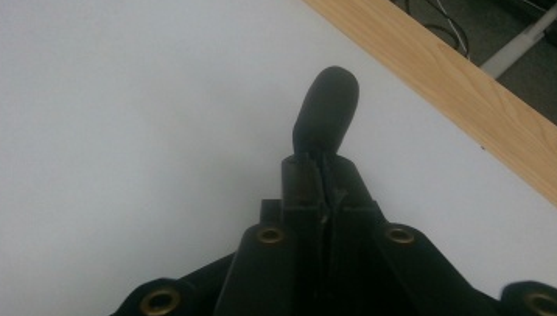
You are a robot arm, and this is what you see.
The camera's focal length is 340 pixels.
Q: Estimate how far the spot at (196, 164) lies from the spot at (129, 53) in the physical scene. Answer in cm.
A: My estimate is 9.3 cm.
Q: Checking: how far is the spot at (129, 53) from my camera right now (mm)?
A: I'd estimate 220 mm.
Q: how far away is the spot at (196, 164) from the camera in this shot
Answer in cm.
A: Approximately 18.8 cm.
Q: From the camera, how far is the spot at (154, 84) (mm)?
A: It's 211 mm away.
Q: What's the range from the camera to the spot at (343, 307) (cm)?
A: It's roughly 7.8 cm from the lens.
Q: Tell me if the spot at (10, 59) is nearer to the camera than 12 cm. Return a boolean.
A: False
